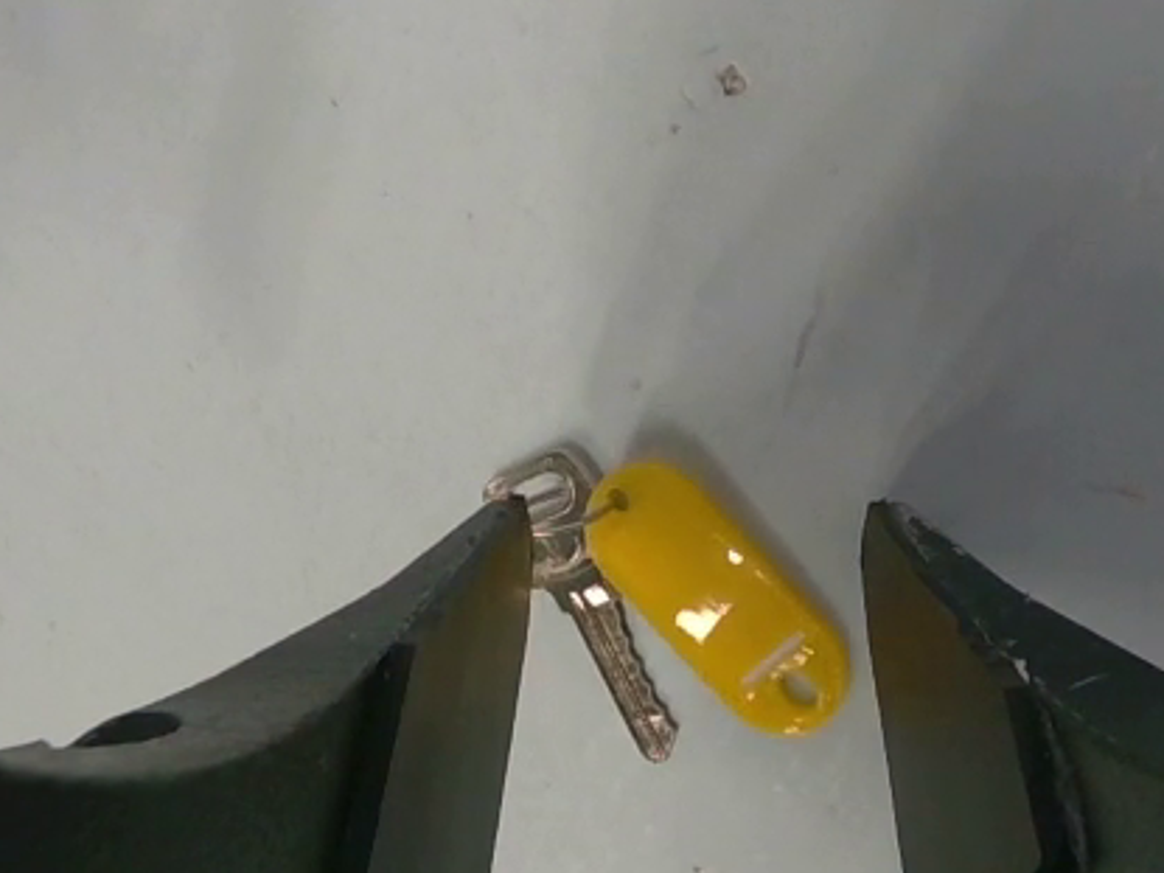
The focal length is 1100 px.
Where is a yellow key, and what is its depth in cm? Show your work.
Pixel: (758, 641)
Edge pixels: (603, 479), (831, 715)
Apparent size = sqrt((831 - 603)^2 + (715 - 479)^2) = 328 px
Actual size: about 4.9 cm
Distance = focal length * actual size / apparent size = 1100 * 4.9 / 328 = 16.4 cm
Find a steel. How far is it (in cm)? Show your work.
Pixel: (559, 481)
Edge pixels: (529, 461), (678, 732)
Apparent size = sqrt((678 - 529)^2 + (732 - 461)^2) = 309 px
Actual size: about 5.1 cm
Distance = focal length * actual size / apparent size = 1100 * 5.1 / 309 = 18.2 cm
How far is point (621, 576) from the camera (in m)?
0.169
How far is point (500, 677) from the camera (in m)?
0.124
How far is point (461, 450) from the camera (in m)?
0.189
